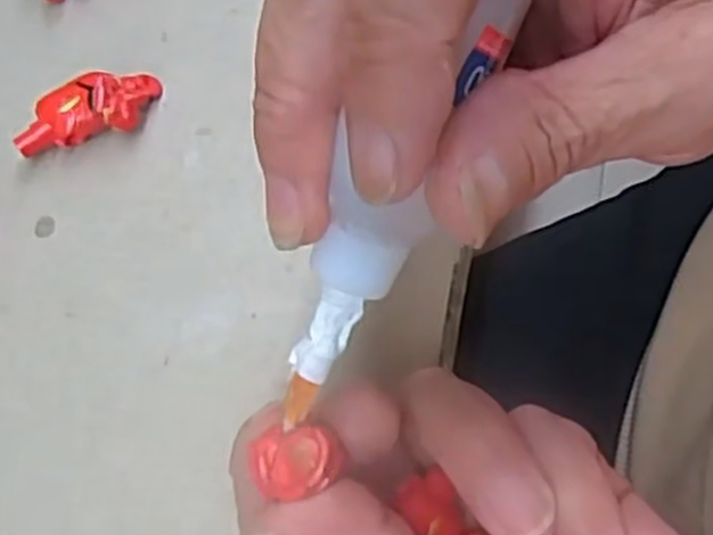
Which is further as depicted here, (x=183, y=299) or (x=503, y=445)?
(x=183, y=299)

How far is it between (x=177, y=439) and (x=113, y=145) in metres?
0.089

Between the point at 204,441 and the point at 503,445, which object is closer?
the point at 503,445

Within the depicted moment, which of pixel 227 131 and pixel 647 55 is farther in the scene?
pixel 227 131

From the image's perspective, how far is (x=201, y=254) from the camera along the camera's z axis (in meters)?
0.251

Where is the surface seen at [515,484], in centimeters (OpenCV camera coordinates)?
(3.2, 4.3, 18.5)

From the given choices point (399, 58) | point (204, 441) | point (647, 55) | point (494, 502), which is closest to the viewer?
point (399, 58)

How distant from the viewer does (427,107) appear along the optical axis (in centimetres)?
12.9

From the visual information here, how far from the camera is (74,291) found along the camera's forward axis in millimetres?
251

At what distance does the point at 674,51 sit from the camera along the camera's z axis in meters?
0.147

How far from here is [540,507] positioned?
0.601 ft

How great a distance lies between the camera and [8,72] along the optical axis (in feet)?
0.898

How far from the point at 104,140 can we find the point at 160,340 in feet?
0.210

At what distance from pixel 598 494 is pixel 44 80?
197mm

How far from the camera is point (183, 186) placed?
25.9cm

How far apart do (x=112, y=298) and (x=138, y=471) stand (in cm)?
4.7

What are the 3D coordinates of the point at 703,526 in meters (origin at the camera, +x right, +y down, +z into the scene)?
(0.105, 0.078, 0.279)

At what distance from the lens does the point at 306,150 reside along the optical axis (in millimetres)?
148

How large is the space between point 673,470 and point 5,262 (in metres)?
0.220

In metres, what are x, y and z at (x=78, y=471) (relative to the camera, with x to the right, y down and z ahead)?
(-0.071, 0.052, 0.237)

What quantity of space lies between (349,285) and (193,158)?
11.5 cm

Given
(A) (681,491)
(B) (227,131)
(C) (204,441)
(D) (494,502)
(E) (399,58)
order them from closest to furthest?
(E) (399,58), (D) (494,502), (C) (204,441), (B) (227,131), (A) (681,491)

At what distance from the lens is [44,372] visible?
245 mm
